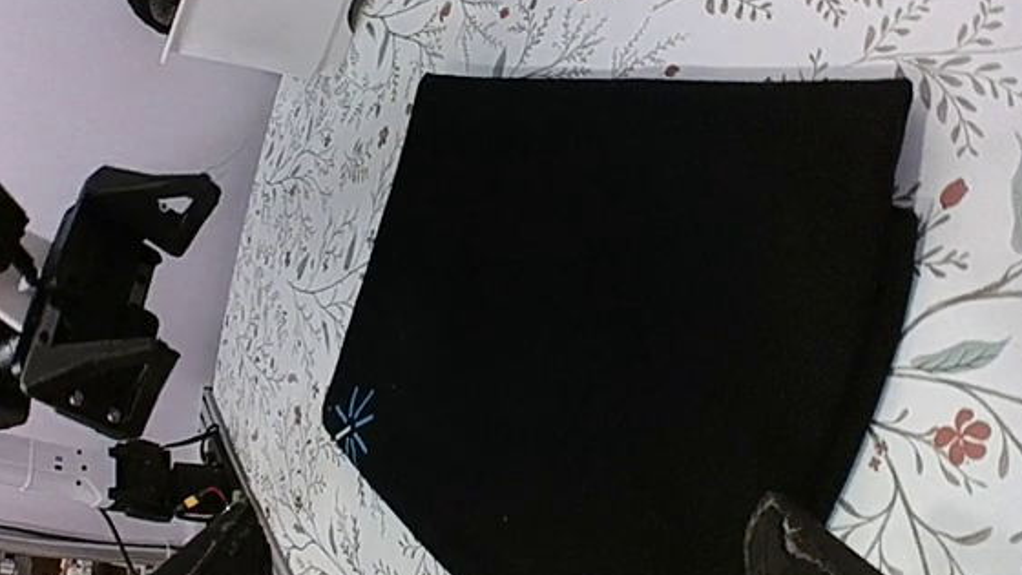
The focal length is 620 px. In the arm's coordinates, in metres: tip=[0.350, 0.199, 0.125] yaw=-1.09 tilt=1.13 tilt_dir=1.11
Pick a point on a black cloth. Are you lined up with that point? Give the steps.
Black cloth: pixel (630, 313)
Spot straight below the gripper: (809, 476)
Error right in the image ≈ -0.066 m
Error up in the image ≈ 0.065 m
Image right, in the arm's axes = (cos(yaw), sin(yaw)) = (cos(-1.09), sin(-1.09)) = (0.462, -0.887)
Image up, in the arm's axes = (-sin(yaw), cos(yaw)) = (0.887, 0.462)
Move = error right × image right + error up × image up = -0.066 × (0.462, -0.887) + 0.065 × (0.887, 0.462) = (0.027, 0.089) m
New position = tip + move = (0.350, 0.199) + (0.027, 0.089) = (0.377, 0.288) m
Distance to move = √(0.027² + 0.089²) = 0.093 m
Lined up (within 0.02 m)? 0.093 ≥ 0.02, so no
